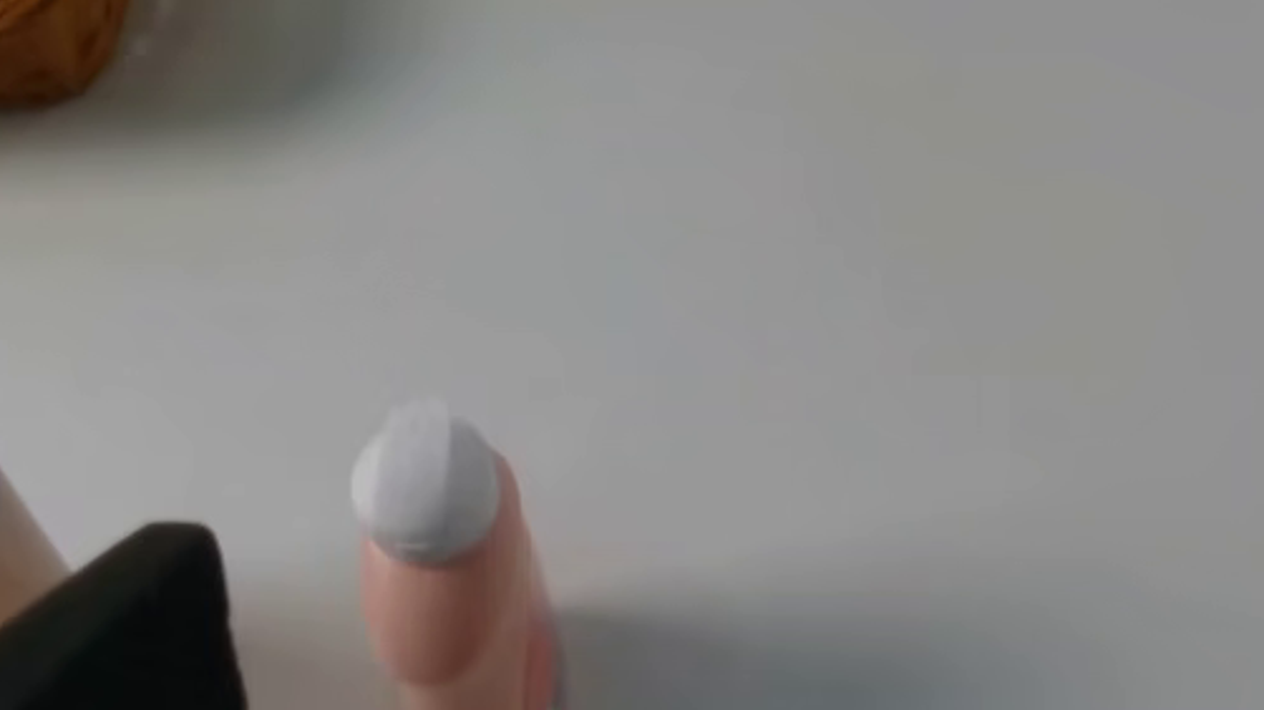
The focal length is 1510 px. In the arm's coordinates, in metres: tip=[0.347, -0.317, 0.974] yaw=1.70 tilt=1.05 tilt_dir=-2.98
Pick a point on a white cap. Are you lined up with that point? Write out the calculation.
White cap: at (426, 477)
Where the gripper would land if lowered vertically: below the picture
Error right in the picture ≈ -0.079 m
Error up in the picture ≈ 0.091 m
Picture right, in the arm's axes = (cos(yaw), sin(yaw)) = (cos(1.70), sin(1.70)) = (-0.129, 0.992)
Picture up, in the arm's axes = (-sin(yaw), cos(yaw)) = (-0.992, -0.129)
Move = error right × picture right + error up × picture up = -0.079 × (-0.129, 0.992) + 0.091 × (-0.992, -0.129) = (-0.080, -0.090) m
Target = tip + move = (0.347, -0.317) + (-0.080, -0.090) = (0.267, -0.407) m
Length of the move = √((-0.080)² + (-0.090)²) = 0.120 m
Lined up (within 0.02 m)? 0.120 ≥ 0.02, so no
